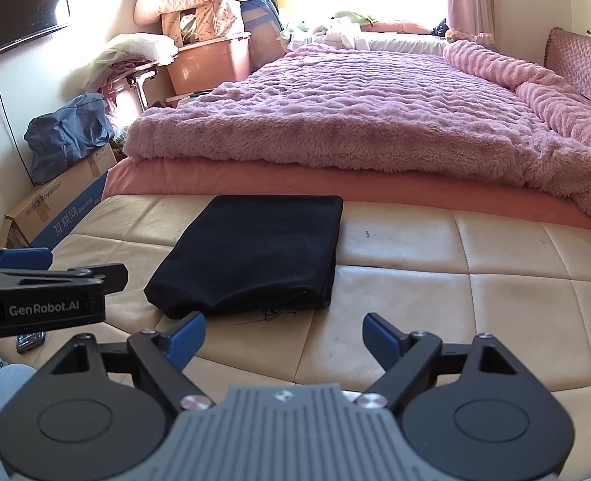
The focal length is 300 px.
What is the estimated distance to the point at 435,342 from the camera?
83mm

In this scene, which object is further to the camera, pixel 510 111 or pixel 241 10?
pixel 241 10

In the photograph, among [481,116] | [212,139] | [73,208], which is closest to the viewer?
[212,139]

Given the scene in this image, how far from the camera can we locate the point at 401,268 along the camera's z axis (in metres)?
0.377

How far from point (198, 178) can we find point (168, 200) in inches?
3.15

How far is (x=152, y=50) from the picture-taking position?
1193 mm

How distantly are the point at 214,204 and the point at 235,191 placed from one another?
95 mm

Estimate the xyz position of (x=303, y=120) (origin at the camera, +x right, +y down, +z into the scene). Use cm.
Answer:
(1.6, -23.2, 54.4)

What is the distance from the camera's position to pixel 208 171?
60.8 centimetres

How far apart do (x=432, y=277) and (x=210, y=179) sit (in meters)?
0.468

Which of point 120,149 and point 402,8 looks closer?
point 120,149

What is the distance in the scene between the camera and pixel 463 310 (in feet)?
1.016

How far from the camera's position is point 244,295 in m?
0.332

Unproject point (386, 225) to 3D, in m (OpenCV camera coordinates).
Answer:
(0.142, -0.024, 0.448)

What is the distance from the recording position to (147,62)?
1.255 metres

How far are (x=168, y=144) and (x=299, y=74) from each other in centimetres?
84.1

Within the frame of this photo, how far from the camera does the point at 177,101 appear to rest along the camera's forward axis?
1.686m

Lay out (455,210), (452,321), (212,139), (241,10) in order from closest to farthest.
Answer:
(452,321)
(455,210)
(212,139)
(241,10)

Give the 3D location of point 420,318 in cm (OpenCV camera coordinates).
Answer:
(14.5, 8.9, 31.3)

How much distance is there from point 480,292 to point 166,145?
67.4 centimetres

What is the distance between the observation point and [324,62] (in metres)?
1.394

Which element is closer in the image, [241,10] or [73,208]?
[73,208]

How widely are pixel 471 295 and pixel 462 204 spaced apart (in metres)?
0.211
